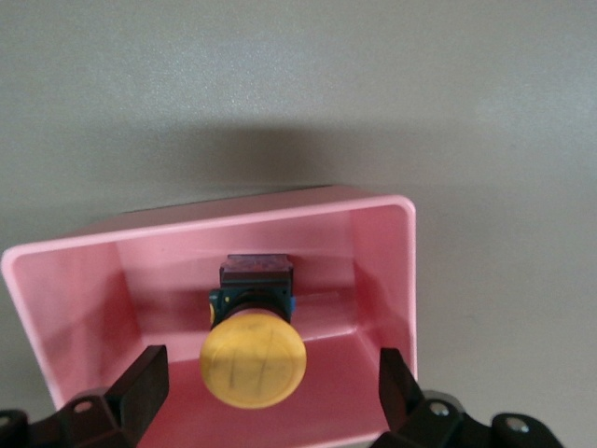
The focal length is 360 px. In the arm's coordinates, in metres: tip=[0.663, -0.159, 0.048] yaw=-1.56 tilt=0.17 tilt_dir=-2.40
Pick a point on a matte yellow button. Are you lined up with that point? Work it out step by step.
Matte yellow button: pixel (254, 355)
Going straight down, the gripper lands at: (277, 356)
Error right in the image: about -0.010 m
Error up in the image: about 0.023 m
Image right, in the arm's axes = (cos(yaw), sin(yaw)) = (cos(-1.56), sin(-1.56)) = (0.011, -1.000)
Image up, in the arm's axes = (-sin(yaw), cos(yaw)) = (1.000, 0.011)
Move = error right * image right + error up * image up = -0.010 * (0.011, -1.000) + 0.023 * (1.000, 0.011) = (0.023, 0.010) m
New position = tip + move = (0.663, -0.159) + (0.023, 0.010) = (0.686, -0.149) m
Distance to move = sqrt(0.023^2 + 0.010^2) = 0.025 m
Lined up (within 0.02 m)? 0.025 >= 0.02, so no
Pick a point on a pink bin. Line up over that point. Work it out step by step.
Pink bin: pixel (108, 289)
Going straight down, the gripper lands at: (277, 356)
Error right in the image: about -0.080 m
Error up in the image: about 0.026 m
Image right, in the arm's axes = (cos(yaw), sin(yaw)) = (cos(-1.56), sin(-1.56)) = (0.011, -1.000)
Image up, in the arm's axes = (-sin(yaw), cos(yaw)) = (1.000, 0.011)
Move = error right * image right + error up * image up = -0.080 * (0.011, -1.000) + 0.026 * (1.000, 0.011) = (0.025, 0.080) m
New position = tip + move = (0.663, -0.159) + (0.025, 0.080) = (0.688, -0.079) m
Distance to move = sqrt(0.025^2 + 0.080^2) = 0.084 m
Lined up to begin with (within 0.02 m)? 0.084 >= 0.02, so no
